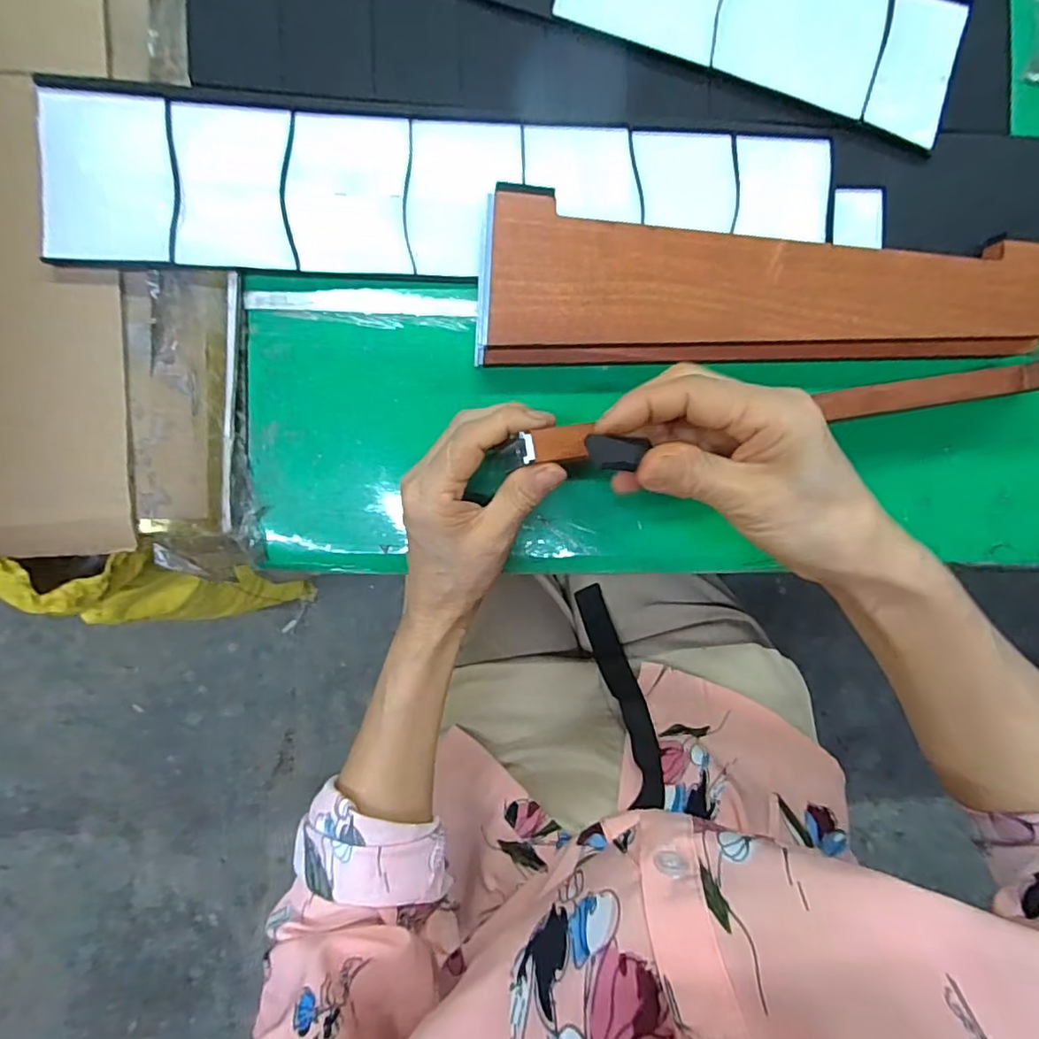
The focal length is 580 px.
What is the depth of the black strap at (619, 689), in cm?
43.5
